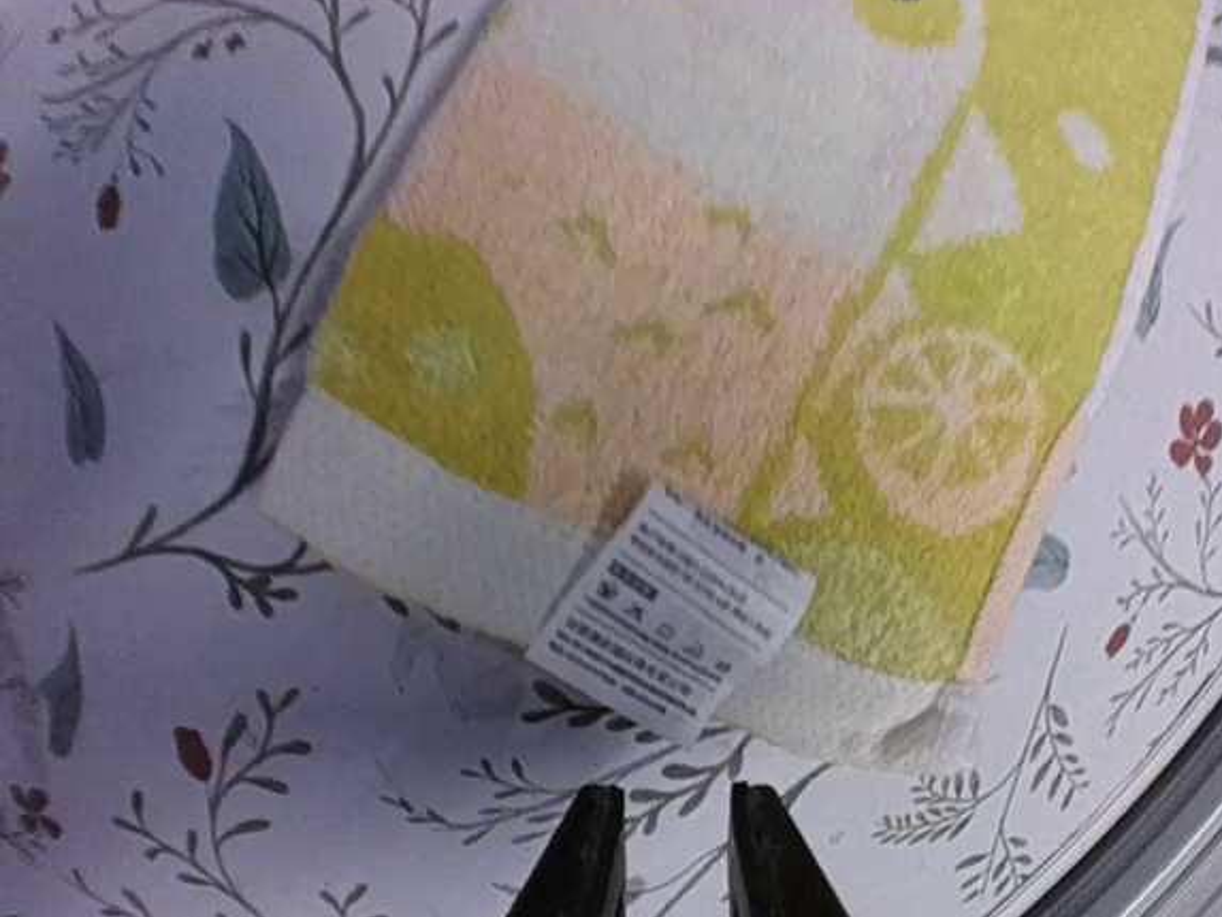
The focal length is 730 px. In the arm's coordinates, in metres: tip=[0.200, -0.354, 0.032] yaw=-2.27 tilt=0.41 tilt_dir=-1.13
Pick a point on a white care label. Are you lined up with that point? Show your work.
White care label: at (694, 628)
Going straight down, the gripper lands at: (653, 740)
Offset right in the picture ≈ 0.007 m
Offset up in the picture ≈ 0.021 m
Picture right, in the arm's axes = (cos(yaw), sin(yaw)) = (cos(-2.27), sin(-2.27)) = (-0.644, -0.765)
Picture up, in the arm's axes = (-sin(yaw), cos(yaw)) = (0.765, -0.644)
Move = offset right * picture right + offset up * picture up = 0.007 * (-0.644, -0.765) + 0.021 * (0.765, -0.644) = (0.012, -0.019) m
Target = tip + move = (0.200, -0.354) + (0.012, -0.019) = (0.212, -0.373) m
Distance to move = sqrt(0.012^2 + (-0.019)^2) = 0.022 m
Lined up (within 0.02 m)? 0.022 >= 0.02, so no
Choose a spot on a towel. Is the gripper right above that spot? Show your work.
Towel: at (770, 231)
Going straight down, the gripper lands at: (653, 740)
Offset right in the picture ≈ 0.019 m
Offset up in the picture ≈ 0.084 m
Picture right, in the arm's axes = (cos(yaw), sin(yaw)) = (cos(-2.27), sin(-2.27)) = (-0.644, -0.765)
Picture up, in the arm's axes = (-sin(yaw), cos(yaw)) = (0.765, -0.644)
Move = offset right * picture right + offset up * picture up = 0.019 * (-0.644, -0.765) + 0.084 * (0.765, -0.644) = (0.052, -0.069) m
Target = tip + move = (0.200, -0.354) + (0.052, -0.069) = (0.252, -0.423) m
Distance to move = sqrt(0.052^2 + (-0.069)^2) = 0.086 m
Lined up (within 0.02 m)? 0.086 >= 0.02, so no
